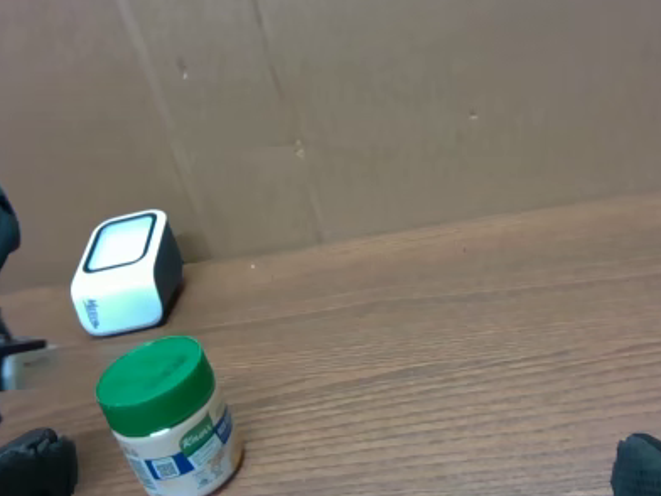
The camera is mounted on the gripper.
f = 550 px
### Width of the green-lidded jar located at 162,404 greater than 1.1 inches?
yes

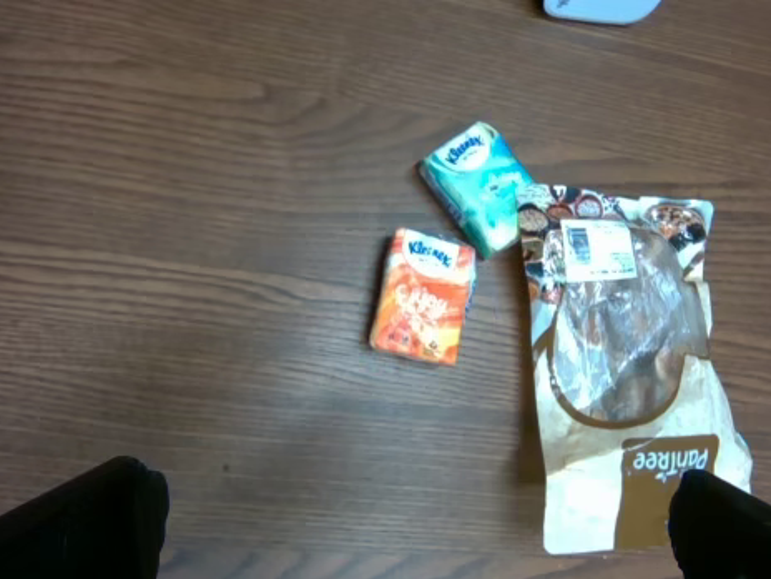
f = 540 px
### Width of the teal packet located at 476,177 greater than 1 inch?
yes

